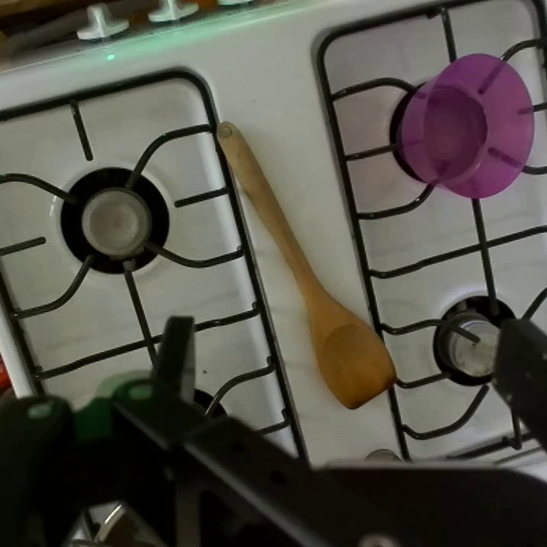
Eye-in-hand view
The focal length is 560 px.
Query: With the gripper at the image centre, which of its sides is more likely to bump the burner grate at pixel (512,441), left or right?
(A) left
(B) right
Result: B
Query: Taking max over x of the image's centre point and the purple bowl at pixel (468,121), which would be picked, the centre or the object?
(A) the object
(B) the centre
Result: A
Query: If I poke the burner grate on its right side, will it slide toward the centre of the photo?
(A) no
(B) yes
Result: B
